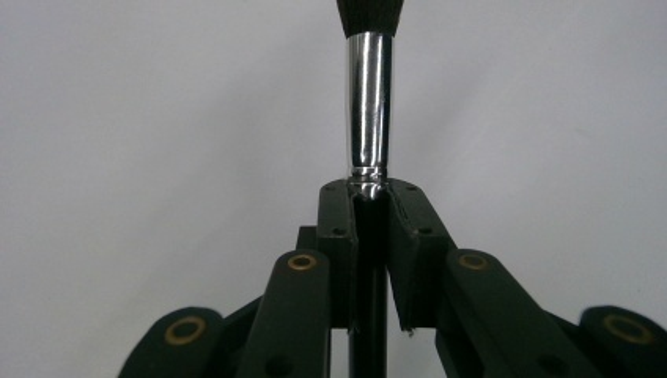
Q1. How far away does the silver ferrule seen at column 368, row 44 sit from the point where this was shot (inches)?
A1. 3.1 inches.

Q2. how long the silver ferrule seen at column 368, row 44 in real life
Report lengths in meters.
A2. 0.035 meters.

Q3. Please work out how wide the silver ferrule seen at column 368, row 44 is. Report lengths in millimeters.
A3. 10 millimeters.

